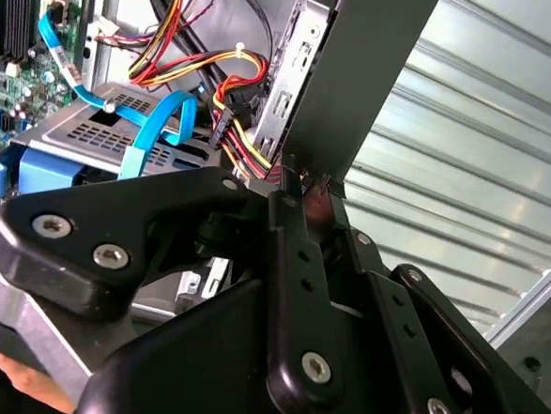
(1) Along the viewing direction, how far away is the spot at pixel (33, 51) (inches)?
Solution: 11.3 inches, roughly.
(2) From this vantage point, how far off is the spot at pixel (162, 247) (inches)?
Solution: Estimated at 3.7 inches.
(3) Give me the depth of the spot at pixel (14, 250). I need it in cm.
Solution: The spot at pixel (14, 250) sits about 6.4 centimetres away.
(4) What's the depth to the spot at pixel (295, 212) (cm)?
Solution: 12.1 centimetres from the camera.
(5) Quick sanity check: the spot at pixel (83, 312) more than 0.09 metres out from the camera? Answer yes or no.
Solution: No.
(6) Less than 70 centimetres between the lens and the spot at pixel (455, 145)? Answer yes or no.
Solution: Yes.
